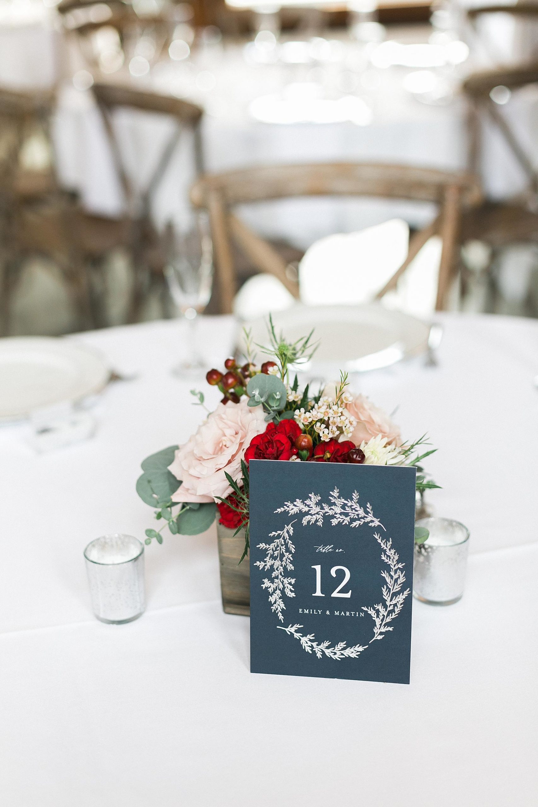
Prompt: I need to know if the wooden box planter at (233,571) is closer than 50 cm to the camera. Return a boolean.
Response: false

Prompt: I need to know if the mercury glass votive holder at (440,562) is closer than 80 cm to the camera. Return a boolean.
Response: false

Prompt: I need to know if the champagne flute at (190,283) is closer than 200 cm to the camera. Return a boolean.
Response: true

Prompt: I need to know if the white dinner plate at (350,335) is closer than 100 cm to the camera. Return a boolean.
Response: false

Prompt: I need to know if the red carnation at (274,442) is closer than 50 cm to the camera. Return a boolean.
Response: false

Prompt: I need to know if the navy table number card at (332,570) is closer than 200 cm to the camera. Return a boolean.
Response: true

